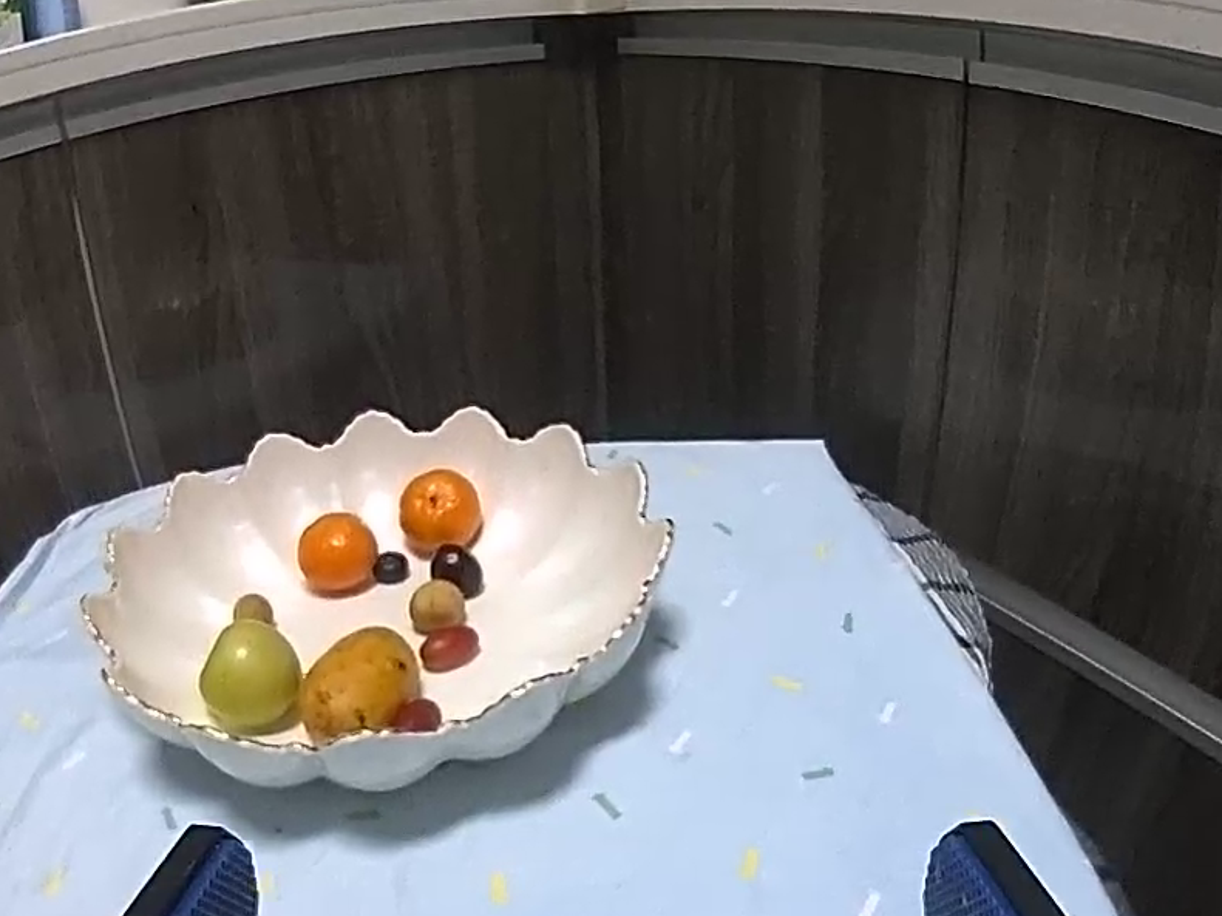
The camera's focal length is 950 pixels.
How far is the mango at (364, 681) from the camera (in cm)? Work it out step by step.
Physical size ≈ 5.2 cm
Edge pixels: (302, 692), (418, 673)
Apparent size = √((418 − 302)² + (692 − 673)²) = 118 px
Distance = focal length × physical size / apparent size = 950 × 5.2 / 118 = 41.9 cm
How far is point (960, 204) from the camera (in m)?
0.51
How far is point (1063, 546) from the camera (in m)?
0.54
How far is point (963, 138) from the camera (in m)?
0.49
